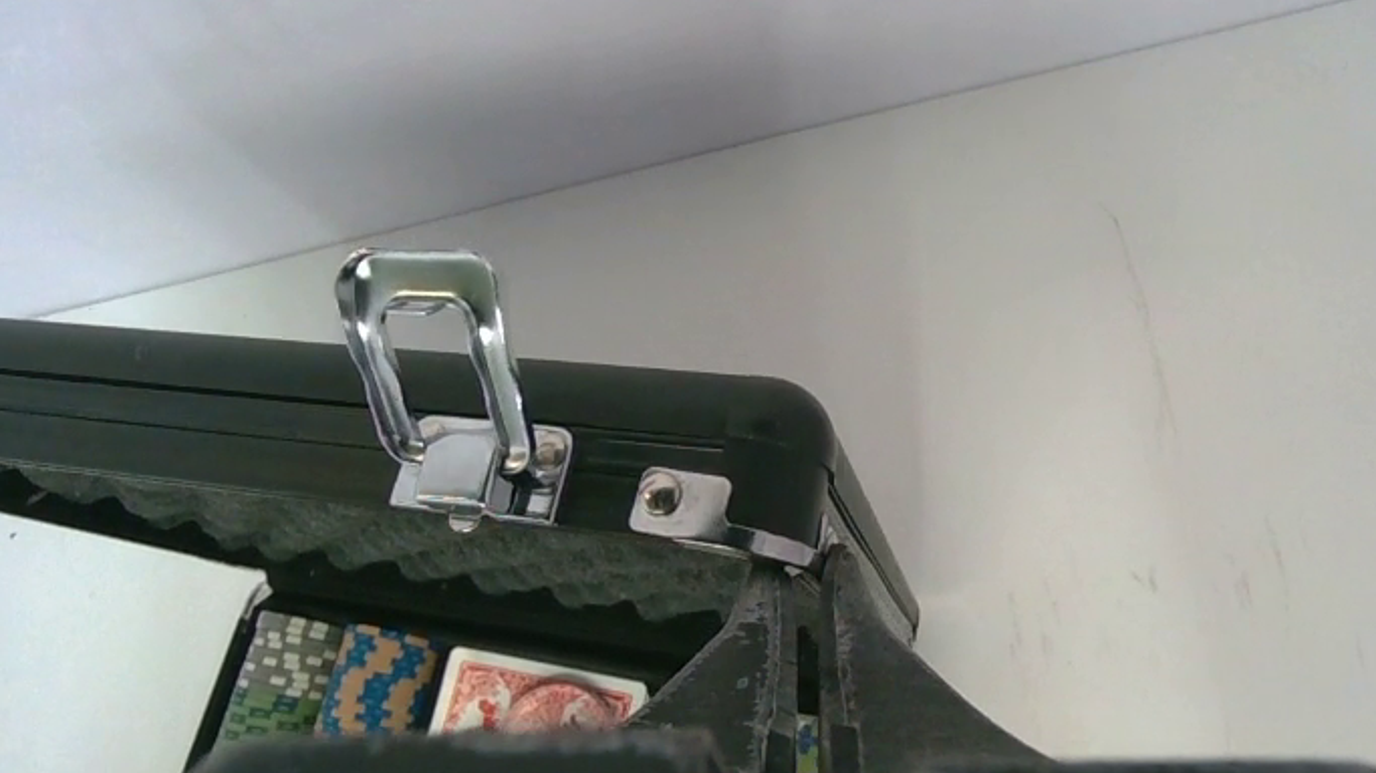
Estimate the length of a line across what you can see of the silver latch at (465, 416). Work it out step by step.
Physical size ≈ 3.9 cm
Opposite edges: (422, 253), (492, 515)
Size in the image = √((492 - 422)² + (515 - 253)²) = 271 px
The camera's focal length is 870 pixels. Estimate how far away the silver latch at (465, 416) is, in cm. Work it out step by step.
Depth = focal length × physical size / size in the image = 870 × 3.9 / 271 = 12.5 cm
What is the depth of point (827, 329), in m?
0.404
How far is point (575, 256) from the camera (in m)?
0.447
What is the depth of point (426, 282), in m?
0.121
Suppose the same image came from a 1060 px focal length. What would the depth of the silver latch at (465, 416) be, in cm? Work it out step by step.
Depth = focal length × physical size / size in the image = 1060 × 3.9 / 271 = 15.3 cm
